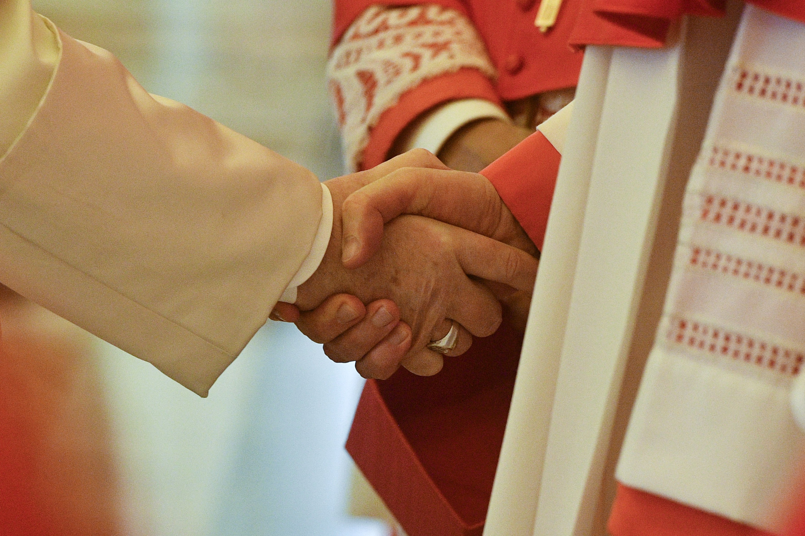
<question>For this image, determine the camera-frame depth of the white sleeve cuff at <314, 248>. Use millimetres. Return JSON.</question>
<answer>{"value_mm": 732}</answer>
